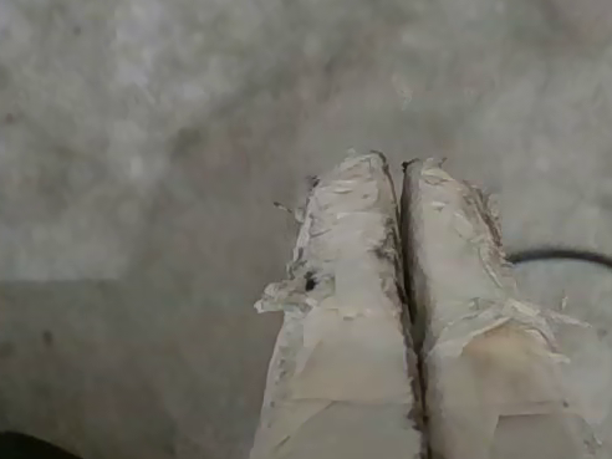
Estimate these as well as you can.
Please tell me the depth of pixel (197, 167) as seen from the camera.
In this image, the depth of pixel (197, 167) is roughly 52.2 centimetres.

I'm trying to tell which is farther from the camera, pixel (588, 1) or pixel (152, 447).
Checking pixel (588, 1) against pixel (152, 447), the farther from the camera turns out to be pixel (152, 447).

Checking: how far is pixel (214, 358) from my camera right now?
Looking through the camera, pixel (214, 358) is about 54.5 centimetres away.

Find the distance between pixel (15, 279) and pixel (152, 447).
Pixel (15, 279) and pixel (152, 447) are 14.9 centimetres apart.

